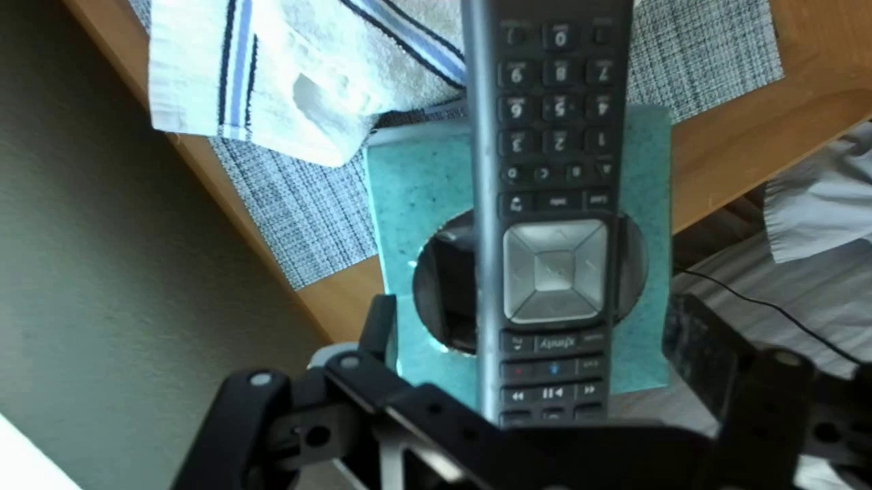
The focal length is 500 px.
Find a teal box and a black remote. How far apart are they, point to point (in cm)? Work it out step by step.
Teal box: at (419, 165), depth ≈ 16.9 cm
Black remote: at (546, 45), depth ≈ 13.2 cm
Gap across the image ≈ 4.3 cm
Depth gap = 16.9 - 13.2 = 3.7 cm
Total distance = sqrt(gap across the image^2 + depth gap^2) = sqrt(4.3^2 + 3.7^2) = 5.7 cm
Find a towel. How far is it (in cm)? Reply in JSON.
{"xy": [819, 192], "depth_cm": 53.2}
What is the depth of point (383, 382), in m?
0.106
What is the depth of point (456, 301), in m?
0.183
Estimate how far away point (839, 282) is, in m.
0.524
